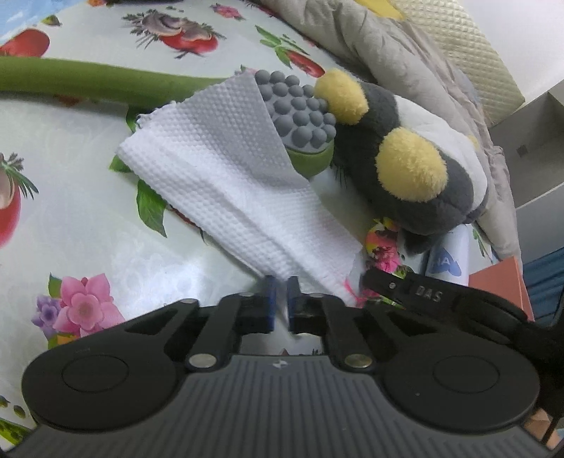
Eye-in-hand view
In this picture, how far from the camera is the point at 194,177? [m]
0.153 meters
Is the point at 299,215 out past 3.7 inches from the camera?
yes
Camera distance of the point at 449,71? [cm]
69.6 centimeters
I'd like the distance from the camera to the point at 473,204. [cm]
28.7 centimeters
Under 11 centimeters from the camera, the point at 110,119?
no
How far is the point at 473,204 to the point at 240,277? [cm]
31.5 centimeters
